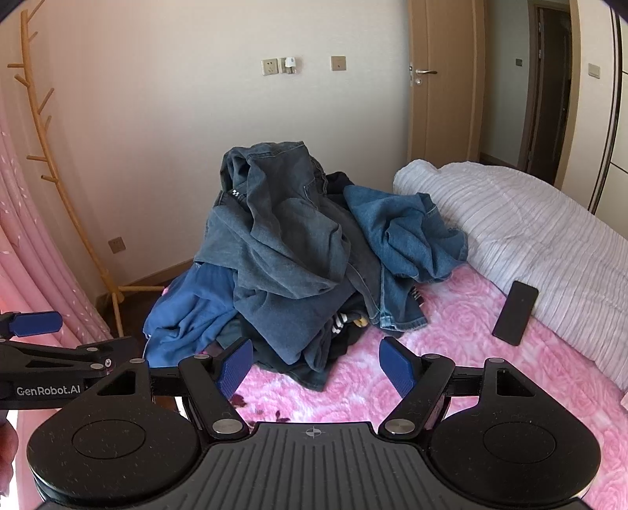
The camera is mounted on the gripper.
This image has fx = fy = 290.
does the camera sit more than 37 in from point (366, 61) yes
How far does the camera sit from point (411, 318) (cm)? 59 cm
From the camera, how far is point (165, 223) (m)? 1.39 m
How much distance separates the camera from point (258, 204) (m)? 0.44 m
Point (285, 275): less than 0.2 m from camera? no
